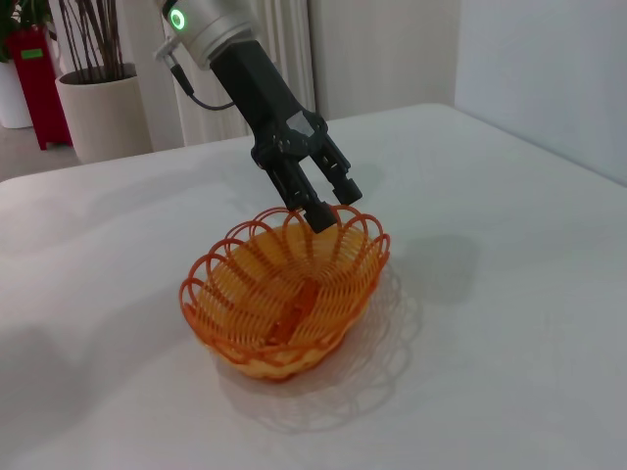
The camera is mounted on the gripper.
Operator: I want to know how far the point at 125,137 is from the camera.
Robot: 208.3 centimetres
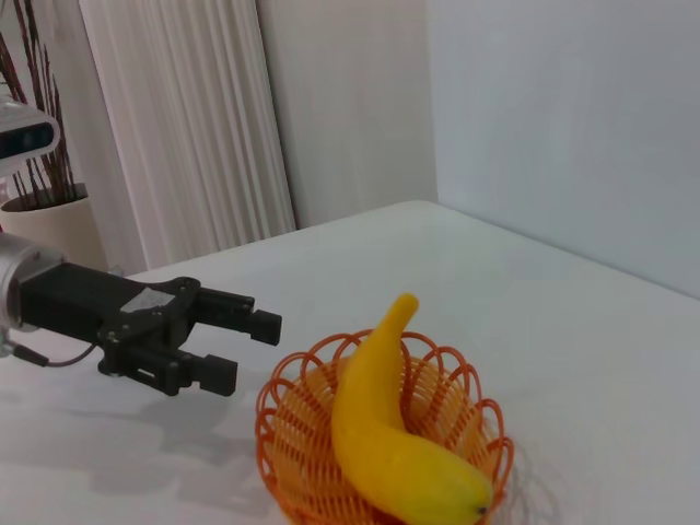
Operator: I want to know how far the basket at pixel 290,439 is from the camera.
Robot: 36.4 centimetres
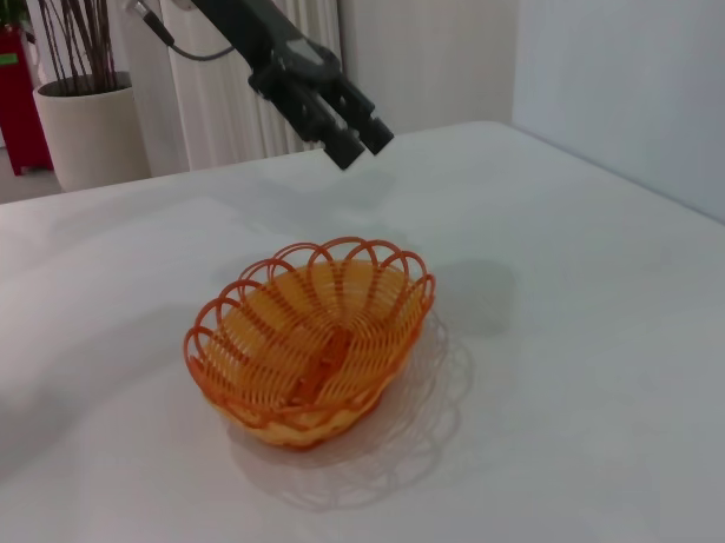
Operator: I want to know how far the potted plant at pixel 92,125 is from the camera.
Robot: 200.7 centimetres
